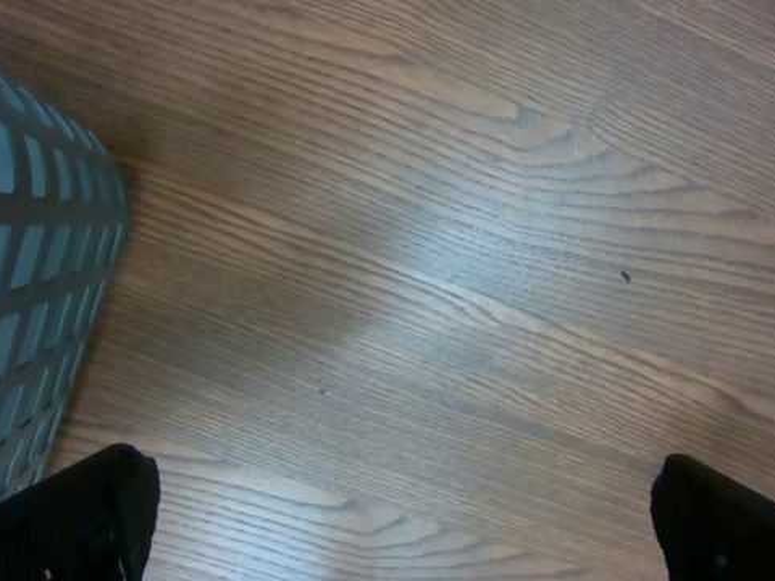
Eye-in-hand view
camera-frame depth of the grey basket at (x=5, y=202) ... 16 centimetres
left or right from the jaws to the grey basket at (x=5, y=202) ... left
